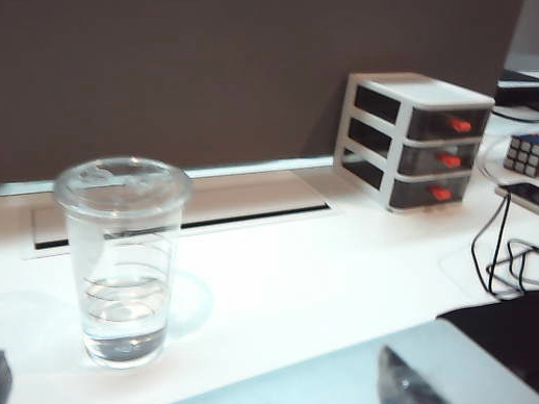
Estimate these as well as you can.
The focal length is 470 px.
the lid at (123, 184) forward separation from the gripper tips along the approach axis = 22.2 cm.
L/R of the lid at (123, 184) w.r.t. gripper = Left.
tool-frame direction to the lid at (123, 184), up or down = Down.
